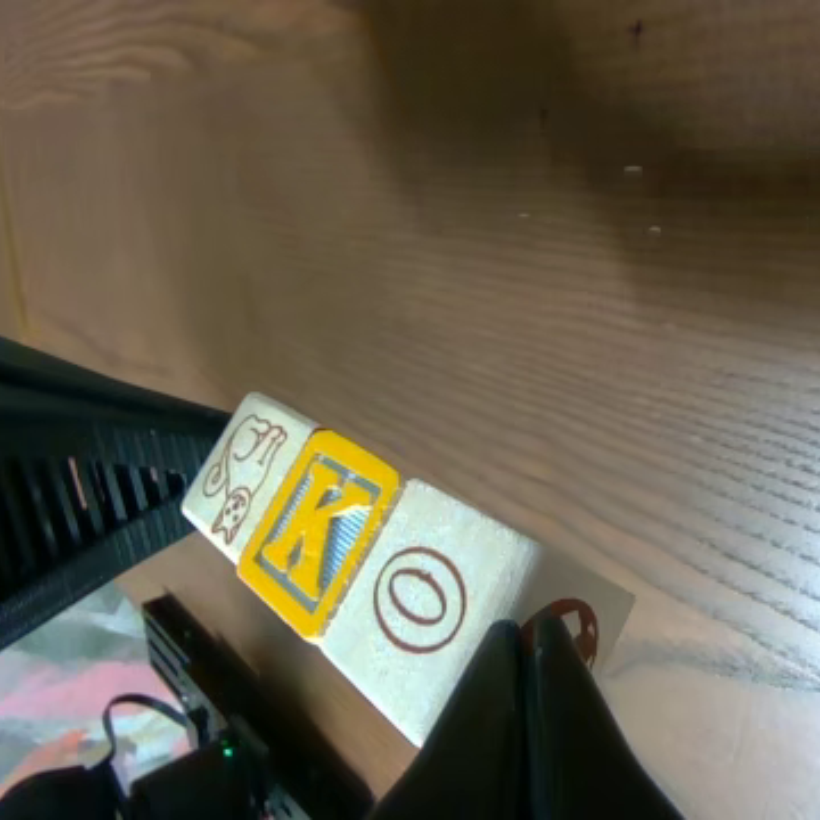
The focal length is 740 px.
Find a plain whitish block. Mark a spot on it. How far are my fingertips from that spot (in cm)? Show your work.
Where the fingertips would meet: pixel (506, 678), depth ~ 9.5 cm
Plain whitish block: pixel (456, 572), depth ~ 10.7 cm
Ahead = object depth - fingertip depth = 10.7 - 9.5 = 1.2 cm
Right of the fingertips ~ -0.7 cm
Down from the fingertips ~ -1.1 cm
Distance = sqrt(ahead**2 + right**2 + down**2) = sqrt(1.2**2 + (-0.7)**2 + (-1.1)**2) = 1.8 cm
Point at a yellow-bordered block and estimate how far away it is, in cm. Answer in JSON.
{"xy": [304, 554], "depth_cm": 12.6}
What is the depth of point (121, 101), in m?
0.499
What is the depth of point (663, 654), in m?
0.230
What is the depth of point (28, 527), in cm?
15.0
